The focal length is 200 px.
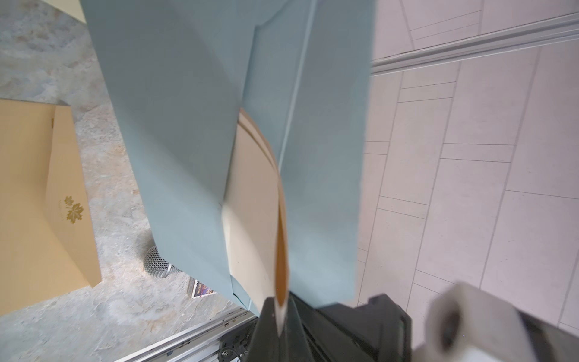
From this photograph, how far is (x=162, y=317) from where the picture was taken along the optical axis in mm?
366

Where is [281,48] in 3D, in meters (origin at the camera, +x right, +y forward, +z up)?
(0.000, 0.067, 0.044)

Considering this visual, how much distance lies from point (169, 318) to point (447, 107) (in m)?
0.783

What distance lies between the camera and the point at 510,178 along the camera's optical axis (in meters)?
0.450

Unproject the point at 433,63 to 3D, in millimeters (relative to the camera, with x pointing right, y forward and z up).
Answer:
(407, 538, 317)

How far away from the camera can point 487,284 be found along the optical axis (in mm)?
471

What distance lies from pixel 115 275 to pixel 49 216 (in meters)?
0.113

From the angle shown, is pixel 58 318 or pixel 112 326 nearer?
pixel 58 318

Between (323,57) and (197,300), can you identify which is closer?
(323,57)

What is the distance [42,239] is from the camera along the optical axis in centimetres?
23.7

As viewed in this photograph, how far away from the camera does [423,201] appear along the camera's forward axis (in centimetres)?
55.6

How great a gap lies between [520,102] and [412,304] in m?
0.521

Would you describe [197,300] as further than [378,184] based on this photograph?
No

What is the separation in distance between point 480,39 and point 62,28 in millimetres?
751

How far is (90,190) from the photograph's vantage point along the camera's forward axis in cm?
26.3

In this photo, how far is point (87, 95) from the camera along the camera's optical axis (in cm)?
24.5

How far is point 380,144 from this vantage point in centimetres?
63.3

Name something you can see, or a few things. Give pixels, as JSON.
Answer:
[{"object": "blue-grey envelope", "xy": [175, 125]}, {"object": "cream letter paper", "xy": [250, 194]}]
